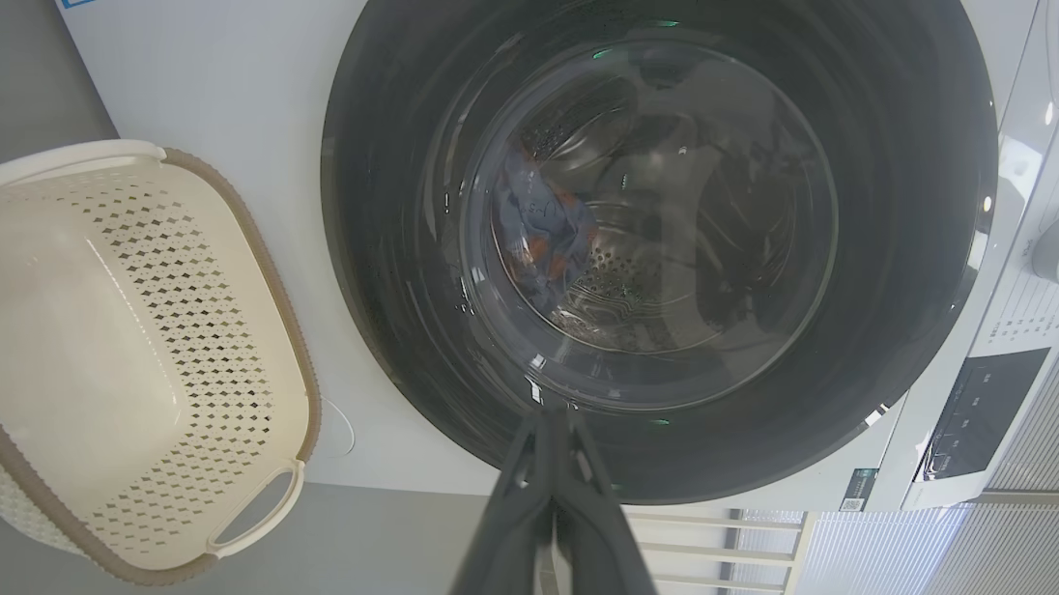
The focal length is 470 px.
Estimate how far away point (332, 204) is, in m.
0.345
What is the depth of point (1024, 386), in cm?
38.2
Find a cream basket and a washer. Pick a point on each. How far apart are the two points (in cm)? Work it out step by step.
Cream basket: pixel (134, 402), depth ≈ 41.9 cm
Washer: pixel (387, 104), depth ≈ 30.6 cm
Offset across the image ≈ 35.0 cm
Depth offset = 41.9 - 30.6 = 11.3 cm
Total distance = √(offset across the image² + depth offset²) = √(35.0² + 11.3²) = 36.8 cm
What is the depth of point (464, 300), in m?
0.393
